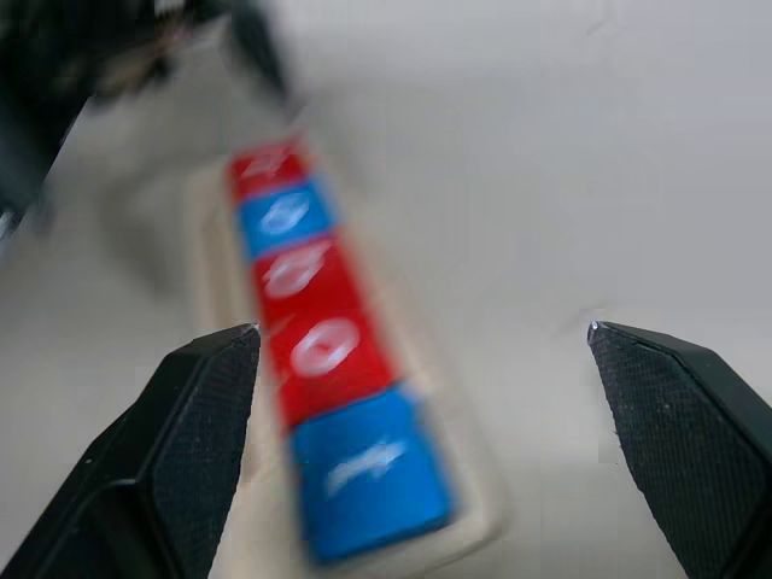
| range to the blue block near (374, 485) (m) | 0.106 |
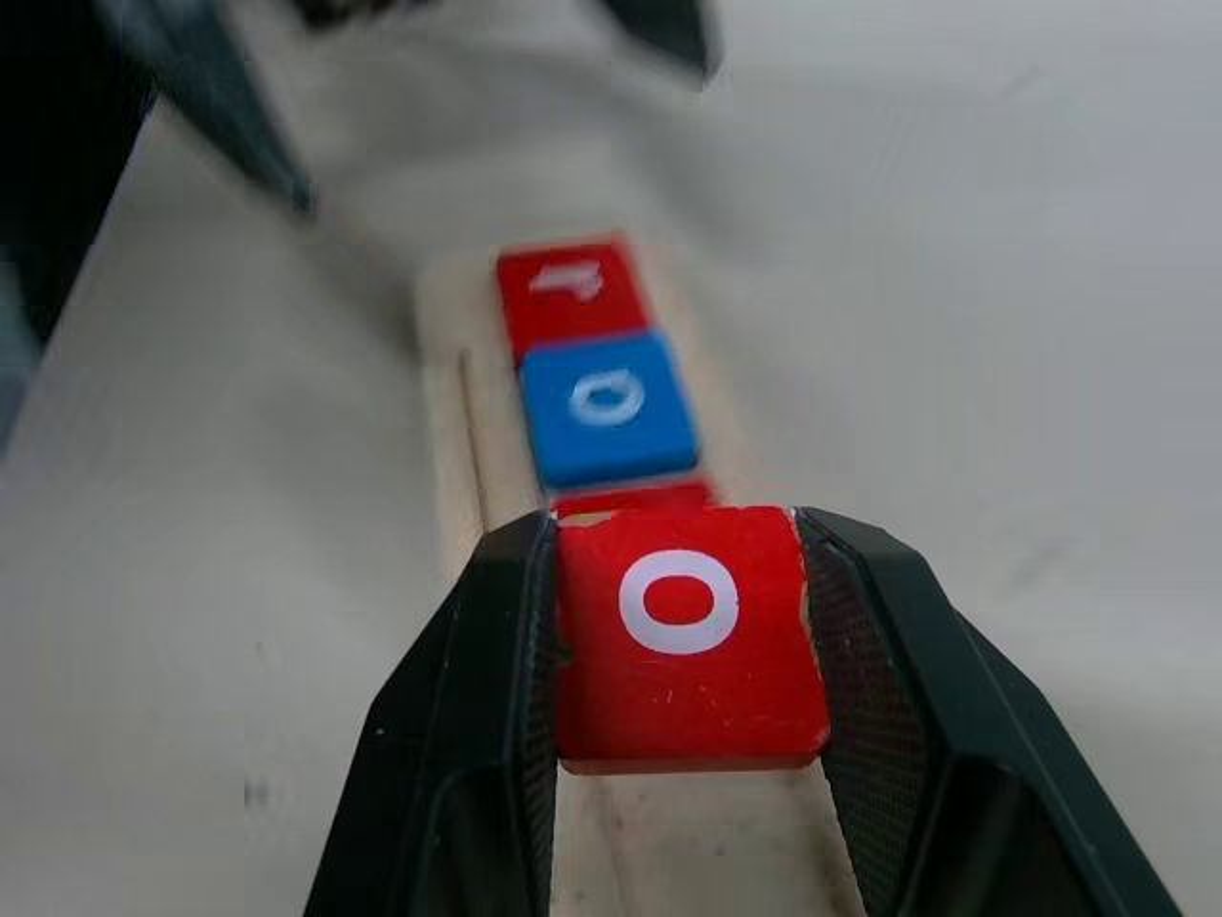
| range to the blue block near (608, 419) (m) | 0.139 |
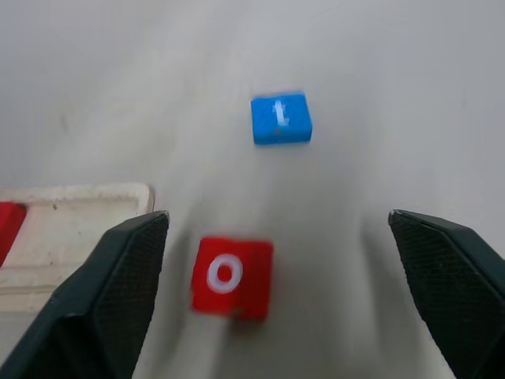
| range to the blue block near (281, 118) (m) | 0.149 |
